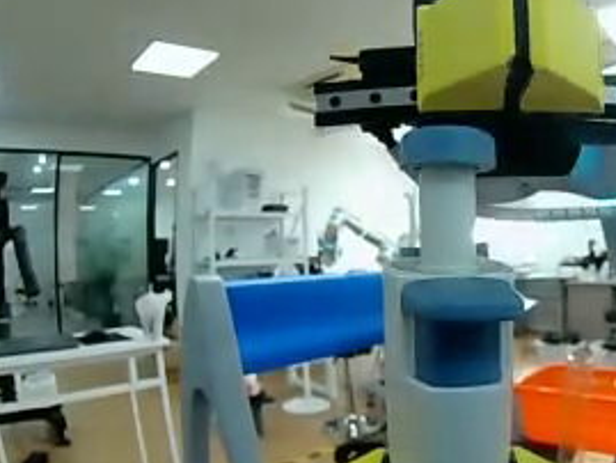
Tell me the distance from the viewpoint to the spot at 452,12. (Unit: centimetres) No need to be exact. Write numbers in words.
=> nine centimetres
For this image, determine the depth of the spot at 67,5. (Unit: centimetres) No need to be exact. Write numbers in words.
=> two hundred seventy-two centimetres
i need the depth for the spot at 46,225
(Unit: centimetres) No need to be exact. Write numbers in words.
=> five hundred sixteen centimetres
What's the range from the camera to the spot at 543,234, in centimetres? No need to be exact. Write numbers in words.
=> five hundred thirty centimetres
Depth to the spot at 312,409, please. (Unit: centimetres) No need to be exact. Write numbers in words.
=> three hundred eleven centimetres
